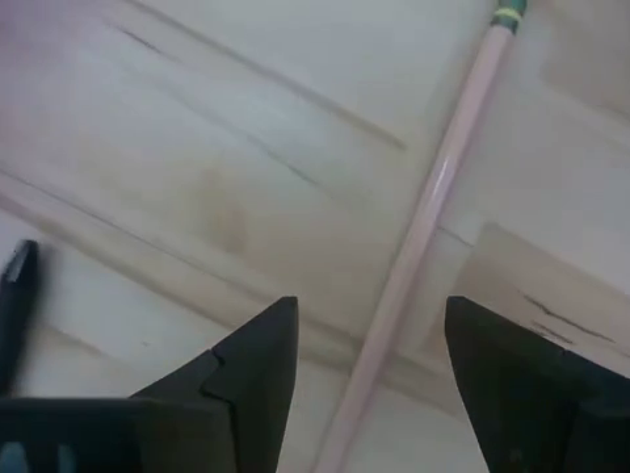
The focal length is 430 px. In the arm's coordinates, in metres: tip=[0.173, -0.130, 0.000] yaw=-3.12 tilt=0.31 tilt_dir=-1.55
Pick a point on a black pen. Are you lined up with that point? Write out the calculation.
Black pen: at (1, 315)
Spot straight below the gripper: (367, 299)
Error right in the image ≈ -0.104 m
Error up in the image ≈ -0.003 m
Image right, in the arm's axes = (cos(yaw), sin(yaw)) = (cos(-3.12), sin(-3.12)) = (-1.000, -0.022)
Image up, in the arm's axes = (-sin(yaw), cos(yaw)) = (0.022, -1.000)
Move = error right × image right + error up × image up = -0.104 × (-1.000, -0.022) + (-0.003) × (0.022, -1.000) = (0.104, 0.005) m
Goal = tip + move = (0.173, -0.130) + (0.104, 0.005) = (0.277, -0.125) m
Distance to move = √(0.104² + 0.005²) = 0.104 m
Lined up (within 0.02 m)? 0.104 ≥ 0.02, so no
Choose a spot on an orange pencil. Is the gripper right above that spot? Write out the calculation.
Orange pencil: at (437, 184)
Spot straight below the gripper: (367, 299)
Error right in the image ≈ 0.020 m
Error up in the image ≈ 0.034 m
Image right, in the arm's axes = (cos(yaw), sin(yaw)) = (cos(-3.12), sin(-3.12)) = (-1.000, -0.022)
Image up, in the arm's axes = (-sin(yaw), cos(yaw)) = (0.022, -1.000)
Move = error right × image right + error up × image up = 0.020 × (-1.000, -0.022) + 0.034 × (0.022, -1.000) = (-0.019, -0.034) m
Goal = tip + move = (0.173, -0.130) + (-0.019, -0.034) = (0.154, -0.164) m
Distance to move = √((-0.019)² + (-0.034)²) = 0.039 m
Lined up (within 0.02 m)? 0.039 ≥ 0.02, so no
